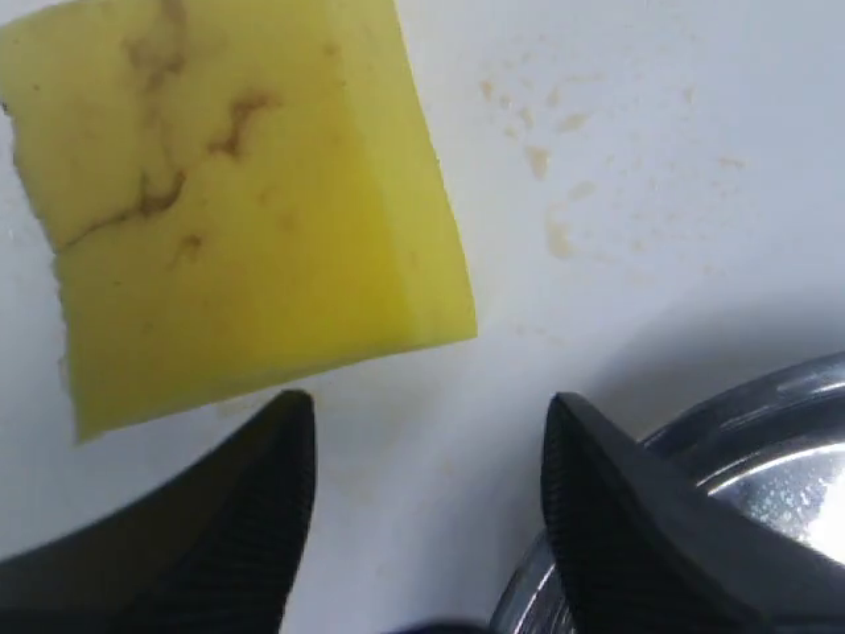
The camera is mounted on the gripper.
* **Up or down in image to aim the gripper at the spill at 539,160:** up
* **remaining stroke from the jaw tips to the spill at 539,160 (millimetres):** 92
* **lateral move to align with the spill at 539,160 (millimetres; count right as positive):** +34
